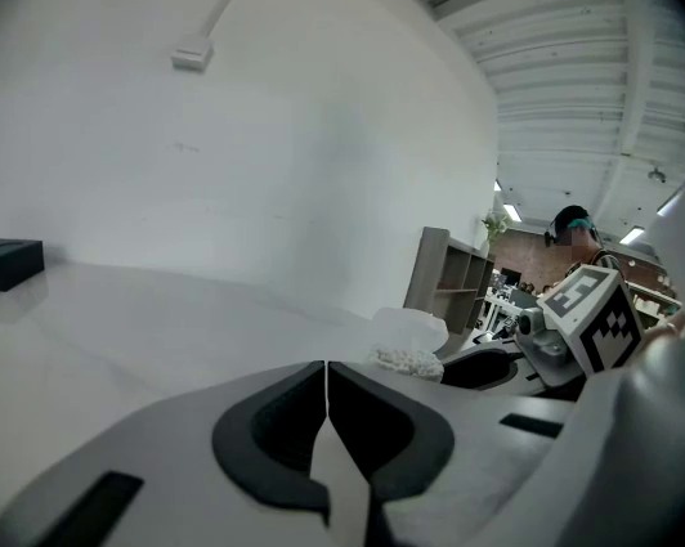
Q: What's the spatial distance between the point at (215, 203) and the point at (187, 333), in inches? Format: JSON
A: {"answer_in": 13.5}
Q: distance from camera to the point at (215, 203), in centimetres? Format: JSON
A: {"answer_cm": 41.2}
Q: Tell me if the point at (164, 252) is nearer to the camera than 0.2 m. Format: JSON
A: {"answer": false}
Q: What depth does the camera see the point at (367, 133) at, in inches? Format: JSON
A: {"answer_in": 23.0}
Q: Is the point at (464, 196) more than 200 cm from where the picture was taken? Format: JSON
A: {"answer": false}
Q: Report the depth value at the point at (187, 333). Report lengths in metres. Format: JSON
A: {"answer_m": 0.213}
